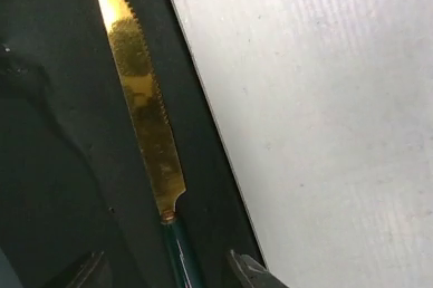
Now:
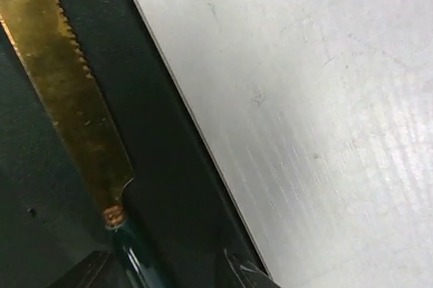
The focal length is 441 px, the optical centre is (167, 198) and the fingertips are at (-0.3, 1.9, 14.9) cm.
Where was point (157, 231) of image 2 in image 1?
[195, 231]
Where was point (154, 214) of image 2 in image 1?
[194, 218]
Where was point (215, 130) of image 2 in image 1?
[240, 164]
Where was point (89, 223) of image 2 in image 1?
[151, 219]
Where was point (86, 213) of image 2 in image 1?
[150, 212]
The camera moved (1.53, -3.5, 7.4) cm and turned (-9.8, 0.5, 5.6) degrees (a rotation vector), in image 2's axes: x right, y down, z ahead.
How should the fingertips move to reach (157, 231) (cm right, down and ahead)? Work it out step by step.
In image 1: (195, 231)
Lens distortion: small
Corrected for the turn = (195, 231) rotated by (9.8, -0.5, -5.6) degrees = (191, 153)
Parallax in y = 153 - 231 = -78 px
Pixels from centre = 153 - 198 = -45 px
Depth = (focal length * move down - pixels from centre * move ahead) / parallax = (441 * (-3.5) - (-45) * 7.4) / (-78) = (-1543.5 - (-333)) / (-78) = -1210.5 / (-78) = 15.5 cm
Right of the camera = (x - centre x) * depth / focal length = (157 - 167) * 15.5 / 441 = -0.4 cm
Down from the camera = (y - centre y) * depth / focal length = (231 - 198) * 15.5 / 441 = 1.2 cm
Offset = (right, down, depth) - fingertips = (-0.4, 1.2, 15.5) - (-0.3, 1.9, 14.9) = (-0.1, -0.7, 0.6) cm
Would the fingertips close on that exact spot? maybe
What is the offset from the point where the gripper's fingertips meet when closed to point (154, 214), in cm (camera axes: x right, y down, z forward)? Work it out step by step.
In image 1: (194, 218)
Lens distortion: small
Corrected for the turn = (194, 218) rotated by (9.8, -0.5, -5.6) degrees = (188, 140)
Parallax in y = 140 - 214 = -74 px
Pixels from centre = 140 - 198 = -58 px
Depth = (focal length * move down - pixels from centre * move ahead) / parallax = (441 * (-3.5) - (-58) * 7.4) / (-74) = (-1543.5 - (-429.2)) / (-74) = -1114.3 / (-74) = 15.1 cm
Right of the camera = (x - centre x) * depth / focal length = (154 - 167) * 15.1 / 441 = -0.4 cm
Down from the camera = (y - centre y) * depth / focal length = (214 - 198) * 15.1 / 441 = 0.5 cm
Offset = (right, down, depth) - fingertips = (-0.4, 0.5, 15.1) - (-0.3, 1.9, 14.9) = (-0.1, -1.4, 0.2) cm
Would the fingertips close on that exact spot? maybe
